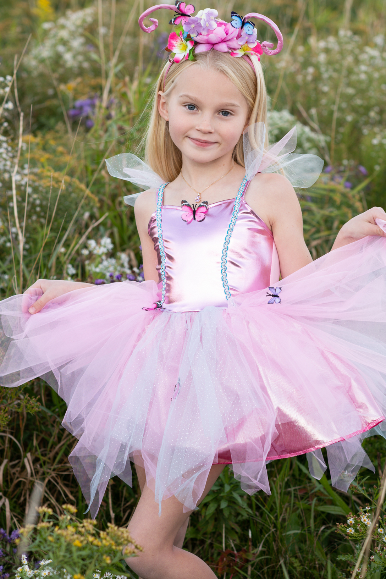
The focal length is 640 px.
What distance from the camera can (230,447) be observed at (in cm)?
189

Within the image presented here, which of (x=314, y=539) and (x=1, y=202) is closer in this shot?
(x=314, y=539)

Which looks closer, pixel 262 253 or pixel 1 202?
pixel 262 253

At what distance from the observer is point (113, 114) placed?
384 centimetres

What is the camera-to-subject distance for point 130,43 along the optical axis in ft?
17.1

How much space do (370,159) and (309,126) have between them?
0.69 m

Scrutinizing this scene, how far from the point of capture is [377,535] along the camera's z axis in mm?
2048

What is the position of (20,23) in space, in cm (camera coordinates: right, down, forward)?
(-178, -274, 678)

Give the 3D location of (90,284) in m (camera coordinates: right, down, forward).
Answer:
(-0.40, -0.02, 2.51)

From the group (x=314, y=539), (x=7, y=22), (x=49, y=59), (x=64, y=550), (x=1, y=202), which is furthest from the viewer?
(x=7, y=22)

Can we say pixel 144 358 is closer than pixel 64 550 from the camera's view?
No

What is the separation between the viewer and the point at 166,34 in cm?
471

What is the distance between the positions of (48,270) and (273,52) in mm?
1455

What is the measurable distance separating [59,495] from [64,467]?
13 cm

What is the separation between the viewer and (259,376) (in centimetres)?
197

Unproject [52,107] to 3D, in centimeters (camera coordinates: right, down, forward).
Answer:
(-105, -135, 486)

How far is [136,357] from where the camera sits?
6.85ft

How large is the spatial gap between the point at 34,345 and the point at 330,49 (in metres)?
4.28

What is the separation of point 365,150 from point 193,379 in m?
2.89

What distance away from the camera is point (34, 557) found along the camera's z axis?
2046 mm

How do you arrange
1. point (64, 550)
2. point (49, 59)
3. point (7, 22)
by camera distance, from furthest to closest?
1. point (7, 22)
2. point (49, 59)
3. point (64, 550)

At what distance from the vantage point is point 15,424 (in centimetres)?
278

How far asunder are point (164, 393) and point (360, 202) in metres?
2.28
